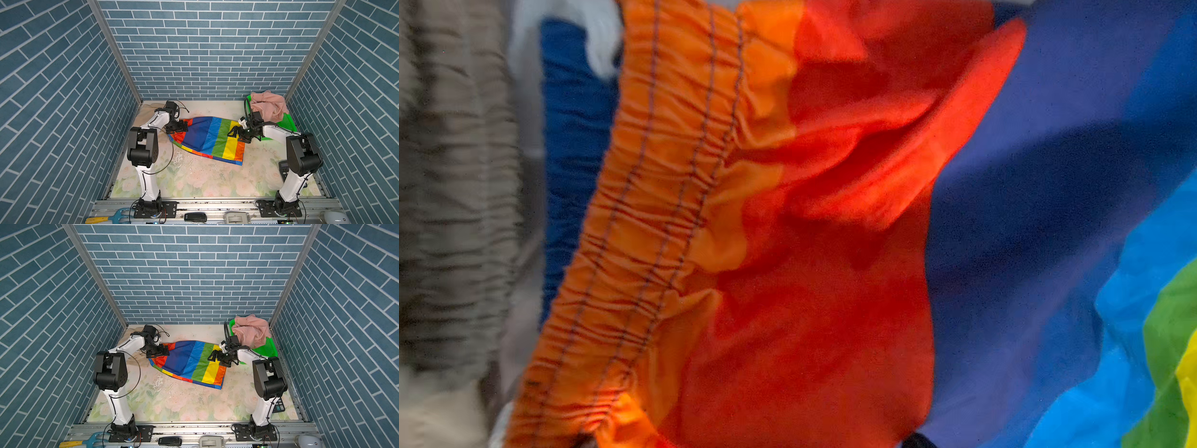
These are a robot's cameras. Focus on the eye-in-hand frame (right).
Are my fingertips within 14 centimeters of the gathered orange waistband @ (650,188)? Yes.
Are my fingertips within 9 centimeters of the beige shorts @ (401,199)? No.
